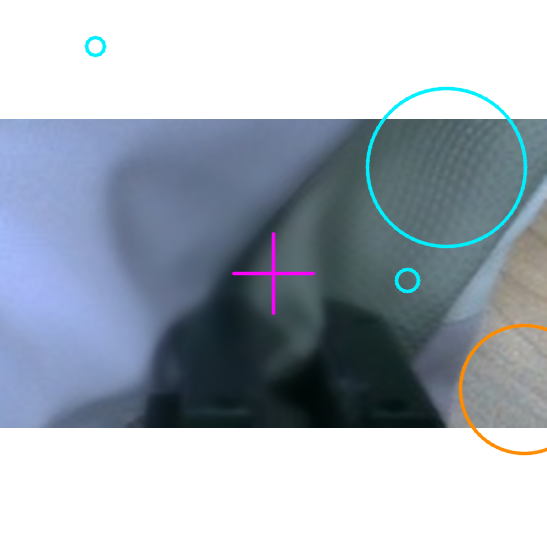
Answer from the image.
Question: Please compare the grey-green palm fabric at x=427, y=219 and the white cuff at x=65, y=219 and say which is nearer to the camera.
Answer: The white cuff.

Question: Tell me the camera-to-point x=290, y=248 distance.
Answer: 0.105 meters.

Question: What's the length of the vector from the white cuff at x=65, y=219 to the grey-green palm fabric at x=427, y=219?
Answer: 0.058 meters.

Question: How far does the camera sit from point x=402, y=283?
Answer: 0.112 meters.

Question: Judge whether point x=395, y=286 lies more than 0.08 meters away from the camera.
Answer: Yes.

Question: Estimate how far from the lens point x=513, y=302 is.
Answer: 0.128 meters.

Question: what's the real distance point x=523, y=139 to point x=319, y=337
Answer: 0.046 meters.

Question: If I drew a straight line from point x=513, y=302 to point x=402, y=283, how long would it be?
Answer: 0.028 meters.

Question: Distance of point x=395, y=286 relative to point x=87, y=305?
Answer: 0.050 meters.

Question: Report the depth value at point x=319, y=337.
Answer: 0.099 meters.

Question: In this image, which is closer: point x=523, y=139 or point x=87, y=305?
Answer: Point x=87, y=305.

